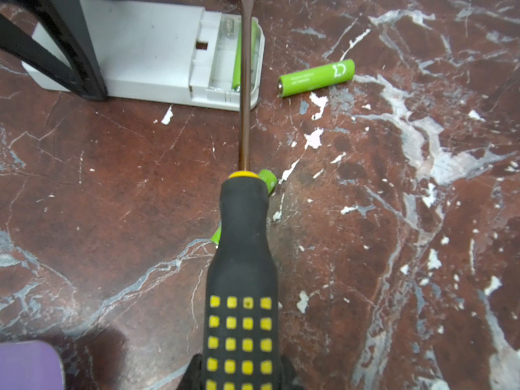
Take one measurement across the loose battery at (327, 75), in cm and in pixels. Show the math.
Physical span: about 4.5 cm
Edge pixels: (278, 87), (355, 69)
Span in pixels = sqrt((355 - 278)^2 + (87 - 69)^2) = 79 px
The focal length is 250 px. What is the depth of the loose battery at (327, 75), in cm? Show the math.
Distance from the camera = focal length * physical span / span in pixels = 250 * 4.5 / 79 = 14.2 cm
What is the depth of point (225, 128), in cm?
14.1
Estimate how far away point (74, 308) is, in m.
0.117
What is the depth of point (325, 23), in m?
0.161
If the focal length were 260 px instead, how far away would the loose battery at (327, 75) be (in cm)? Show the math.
Distance from the camera = focal length * physical span / span in pixels = 260 * 4.5 / 79 = 14.8 cm
